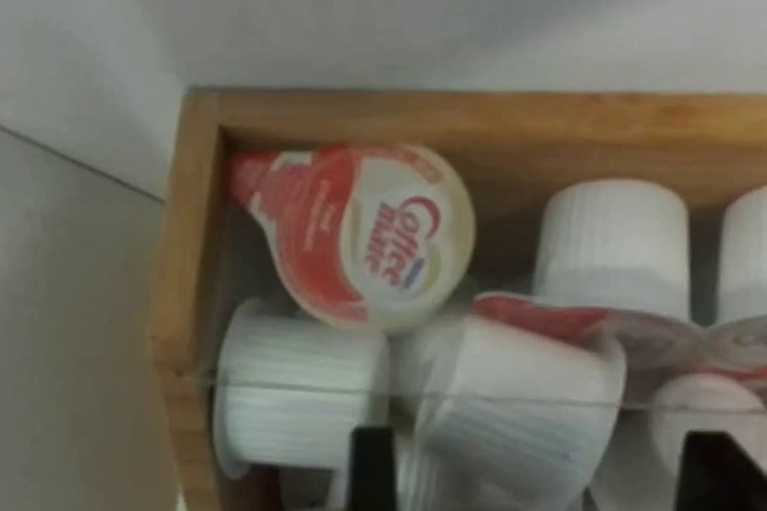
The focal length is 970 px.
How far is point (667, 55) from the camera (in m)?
0.153
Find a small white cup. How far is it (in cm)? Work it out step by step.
Position in the image: (305, 370)
Opposite edges: (217, 386), (386, 403)
Apparent span = sqrt((386 - 217)^2 + (403 - 386)^2) = 170 px
Physical span: about 2.8 cm
Depth = focal length * physical span / apparent span = 970 * 2.8 / 170 = 16.0 cm
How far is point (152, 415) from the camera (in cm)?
21.0
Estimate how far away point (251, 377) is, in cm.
16.0
